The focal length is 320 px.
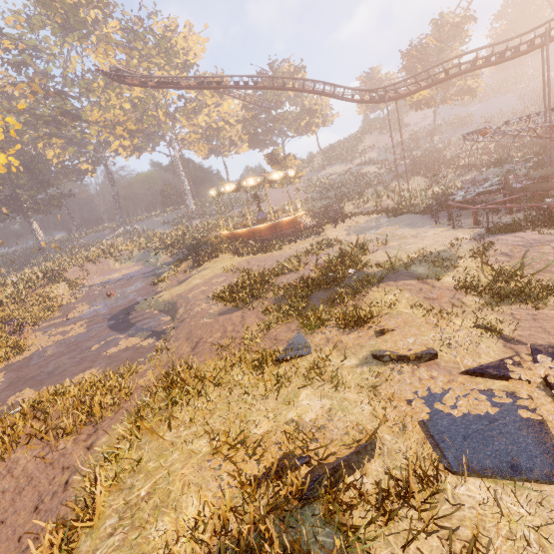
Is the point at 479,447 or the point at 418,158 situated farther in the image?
the point at 418,158

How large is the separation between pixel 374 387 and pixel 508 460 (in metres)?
2.15

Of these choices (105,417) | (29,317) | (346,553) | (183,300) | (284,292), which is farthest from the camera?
(29,317)

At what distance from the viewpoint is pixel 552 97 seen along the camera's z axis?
1762 inches

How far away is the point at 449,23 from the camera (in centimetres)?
3622

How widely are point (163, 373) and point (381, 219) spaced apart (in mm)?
19782

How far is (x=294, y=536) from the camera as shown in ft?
11.7

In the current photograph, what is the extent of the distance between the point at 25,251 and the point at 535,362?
75.2 metres

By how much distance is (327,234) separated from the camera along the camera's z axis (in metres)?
22.1

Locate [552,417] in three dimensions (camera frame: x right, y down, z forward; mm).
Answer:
(3800, 1932, 4402)

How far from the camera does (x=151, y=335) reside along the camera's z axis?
12536mm

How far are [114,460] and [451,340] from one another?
622cm

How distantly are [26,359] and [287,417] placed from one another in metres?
13.4

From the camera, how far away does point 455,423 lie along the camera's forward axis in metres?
4.73

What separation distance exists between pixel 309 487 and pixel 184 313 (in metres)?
10.00

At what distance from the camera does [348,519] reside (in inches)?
137

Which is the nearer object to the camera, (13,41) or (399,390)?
(399,390)

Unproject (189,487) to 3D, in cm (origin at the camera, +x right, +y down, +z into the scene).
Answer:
(-109, 263, 410)

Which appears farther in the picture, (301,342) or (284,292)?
(284,292)

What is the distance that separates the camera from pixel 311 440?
492 cm

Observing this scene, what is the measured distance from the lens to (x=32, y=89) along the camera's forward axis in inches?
1658

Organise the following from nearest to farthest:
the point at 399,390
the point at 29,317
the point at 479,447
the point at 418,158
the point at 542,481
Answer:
the point at 542,481
the point at 479,447
the point at 399,390
the point at 29,317
the point at 418,158

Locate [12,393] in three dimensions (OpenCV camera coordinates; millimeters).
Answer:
(-8509, 3748, 10552)
